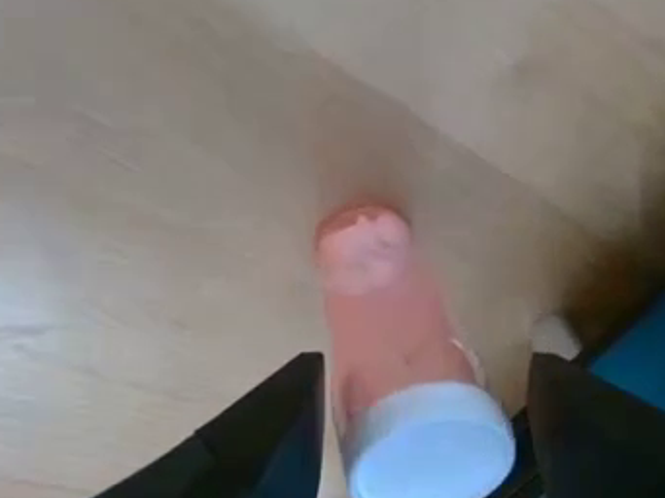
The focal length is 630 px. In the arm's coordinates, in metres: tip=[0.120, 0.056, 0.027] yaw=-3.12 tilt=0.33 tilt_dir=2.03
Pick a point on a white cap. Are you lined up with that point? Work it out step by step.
White cap: at (428, 458)
Spot straight below the gripper: (436, 378)
Error right in the picture ≈ -0.005 m
Error up in the picture ≈ 0.004 m
Picture right, in the arm's axes = (cos(yaw), sin(yaw)) = (cos(-3.12), sin(-3.12)) = (-1.000, -0.022)
Picture up, in the arm's axes = (-sin(yaw), cos(yaw)) = (0.022, -1.000)
Move = error right * picture right + error up * picture up = -0.005 * (-1.000, -0.022) + 0.004 * (0.022, -1.000) = (0.005, -0.004) m
New position = tip + move = (0.120, 0.056) + (0.005, -0.004) = (0.125, 0.052) m
Length of the move = sqrt(0.005^2 + (-0.004)^2) = 0.006 m
Lined up (within 0.02 m)? 0.006 < 0.02, so yes
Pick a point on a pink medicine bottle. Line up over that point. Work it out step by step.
Pink medicine bottle: at (382, 345)
Spot straight below the gripper: (436, 378)
Error right in the picture ≈ -0.009 m
Error up in the picture ≈ 0.006 m
Picture right, in the arm's axes = (cos(yaw), sin(yaw)) = (cos(-3.12), sin(-3.12)) = (-1.000, -0.022)
Picture up, in the arm's axes = (-sin(yaw), cos(yaw)) = (0.022, -1.000)
Move = error right * picture right + error up * picture up = -0.009 * (-1.000, -0.022) + 0.006 * (0.022, -1.000) = (0.009, -0.006) m
New position = tip + move = (0.120, 0.056) + (0.009, -0.006) = (0.129, 0.050) m
Length of the move = sqrt(0.009^2 + (-0.006)^2) = 0.011 m
Lined up already (within 0.02 m)? 0.011 < 0.02, so yes
